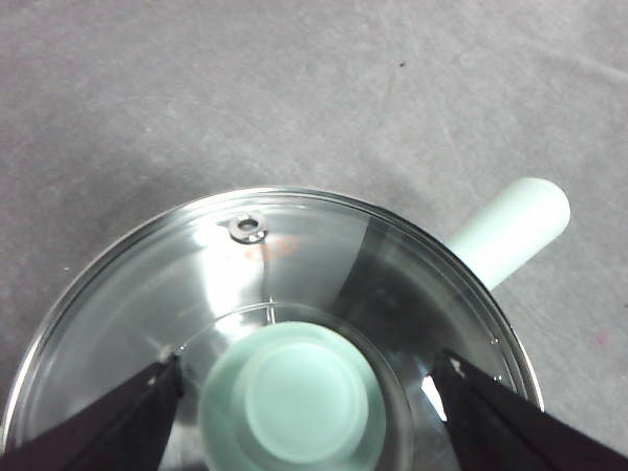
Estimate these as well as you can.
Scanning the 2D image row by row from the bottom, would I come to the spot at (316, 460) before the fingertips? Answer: Yes.
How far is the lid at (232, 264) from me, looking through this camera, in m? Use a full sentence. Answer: From where the picture was taken, the lid at (232, 264) is about 0.183 metres away.
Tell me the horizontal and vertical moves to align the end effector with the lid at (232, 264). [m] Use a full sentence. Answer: Relative to where the gripper currently aims, the lid at (232, 264) lies 0.030 metres to the left and 0.002 metres up.
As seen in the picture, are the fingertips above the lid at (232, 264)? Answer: No.
